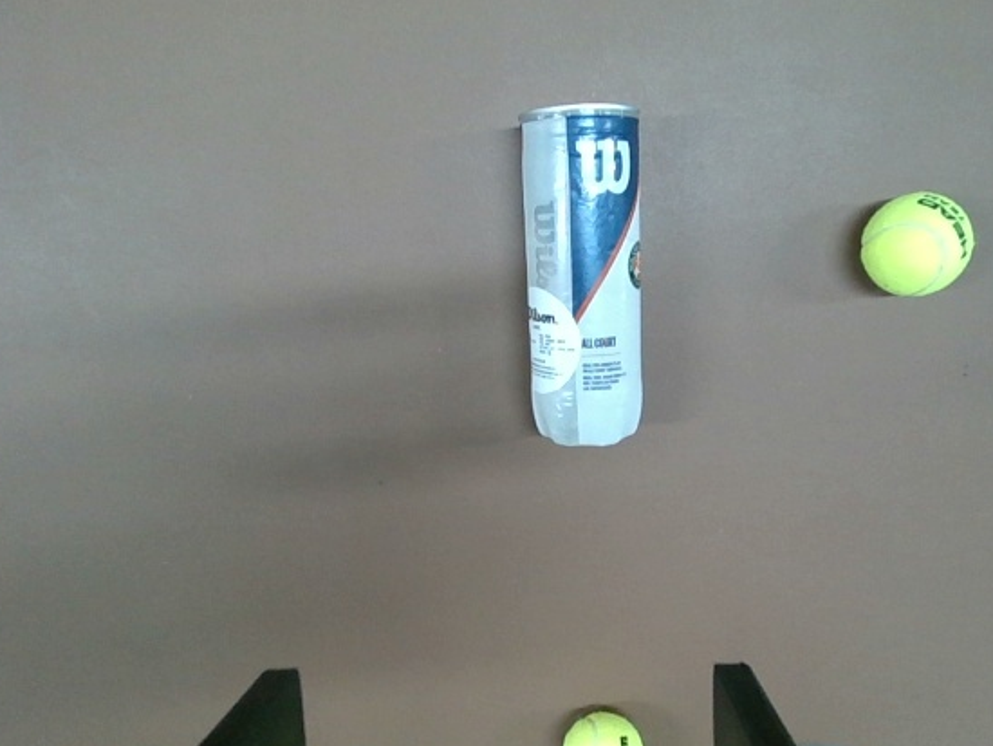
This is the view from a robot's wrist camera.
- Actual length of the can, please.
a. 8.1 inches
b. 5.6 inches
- a
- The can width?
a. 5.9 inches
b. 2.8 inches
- b
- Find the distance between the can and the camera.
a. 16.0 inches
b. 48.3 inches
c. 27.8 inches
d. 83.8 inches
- a
